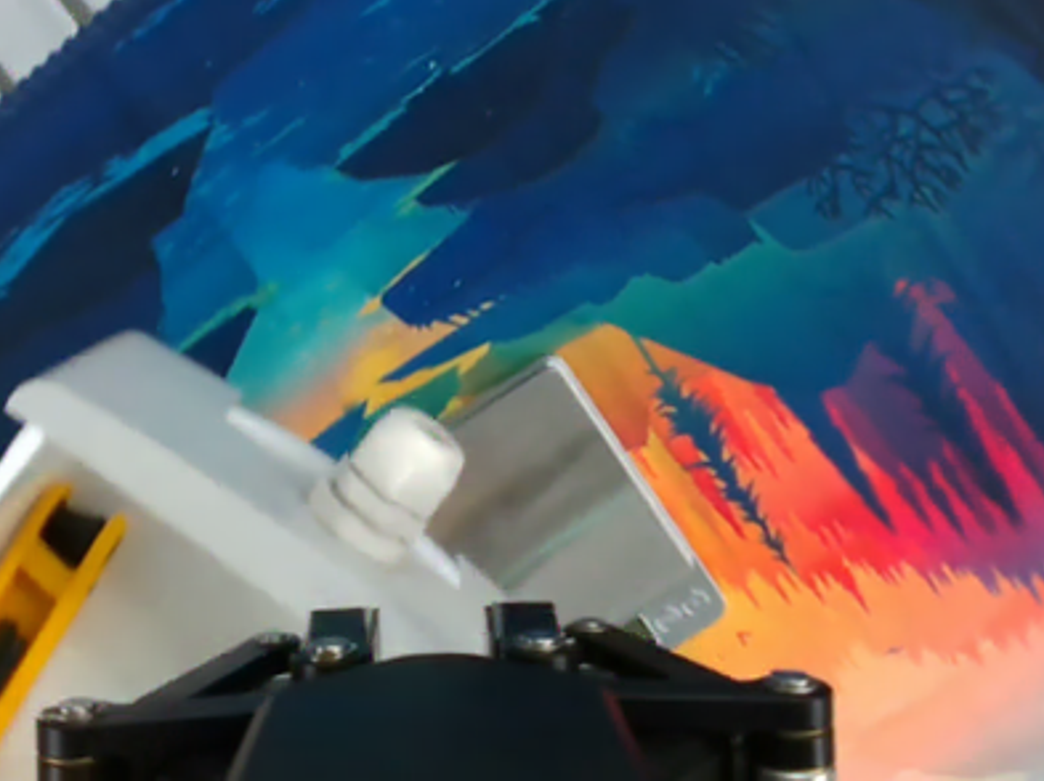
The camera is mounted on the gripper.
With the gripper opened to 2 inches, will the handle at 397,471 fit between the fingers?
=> Yes
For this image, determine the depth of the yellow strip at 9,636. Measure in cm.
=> 33.1
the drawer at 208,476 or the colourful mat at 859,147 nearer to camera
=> drawer
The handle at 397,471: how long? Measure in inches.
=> 1.4
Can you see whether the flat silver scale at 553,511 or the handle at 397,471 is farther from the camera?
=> flat silver scale
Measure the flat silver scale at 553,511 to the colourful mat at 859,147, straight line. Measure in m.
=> 0.167
